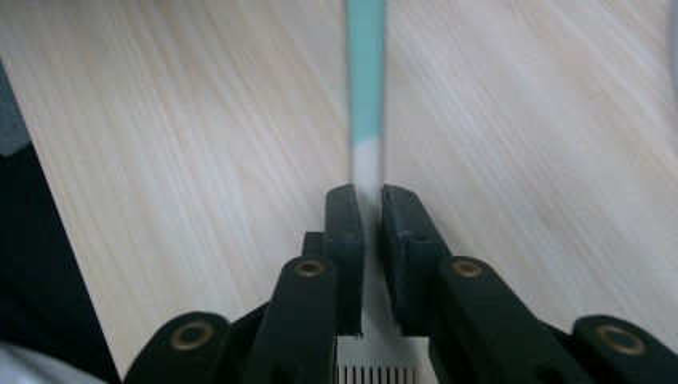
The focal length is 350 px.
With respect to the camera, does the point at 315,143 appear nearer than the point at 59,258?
Yes

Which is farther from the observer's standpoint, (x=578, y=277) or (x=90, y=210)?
(x=90, y=210)

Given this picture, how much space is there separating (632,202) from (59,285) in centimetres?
27.2

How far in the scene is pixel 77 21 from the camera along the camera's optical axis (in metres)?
0.140

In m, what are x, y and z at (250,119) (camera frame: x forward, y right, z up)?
(0.125, -0.032, 0.026)

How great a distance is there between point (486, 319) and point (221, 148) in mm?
102

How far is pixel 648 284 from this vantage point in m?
0.102

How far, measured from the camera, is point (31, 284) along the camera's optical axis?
0.650ft

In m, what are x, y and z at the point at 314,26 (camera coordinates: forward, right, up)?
(0.129, -0.009, 0.061)

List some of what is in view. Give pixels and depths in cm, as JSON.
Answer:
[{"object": "spatula", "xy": [366, 151], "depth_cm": 11.8}]

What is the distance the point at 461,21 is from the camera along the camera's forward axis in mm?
123

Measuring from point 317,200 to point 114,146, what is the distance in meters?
0.080

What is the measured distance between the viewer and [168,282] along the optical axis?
0.385 ft

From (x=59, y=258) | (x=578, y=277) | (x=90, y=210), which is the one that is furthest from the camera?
(x=59, y=258)

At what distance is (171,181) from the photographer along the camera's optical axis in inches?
4.87

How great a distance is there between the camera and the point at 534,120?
0.114 m

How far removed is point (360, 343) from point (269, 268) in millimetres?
41

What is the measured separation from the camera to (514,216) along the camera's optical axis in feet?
0.360
